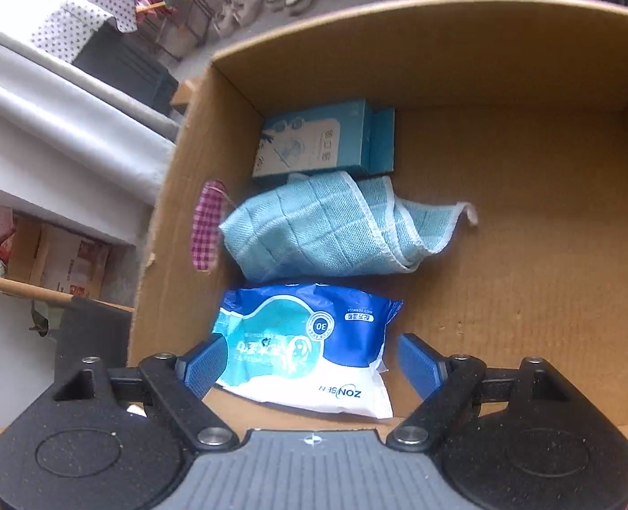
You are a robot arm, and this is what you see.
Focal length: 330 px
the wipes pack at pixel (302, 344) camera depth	22.8 centimetres
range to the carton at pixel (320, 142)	28.4 centimetres
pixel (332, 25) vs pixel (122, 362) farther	pixel (122, 362)
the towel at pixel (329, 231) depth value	24.6 centimetres
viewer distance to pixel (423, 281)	23.8 centimetres
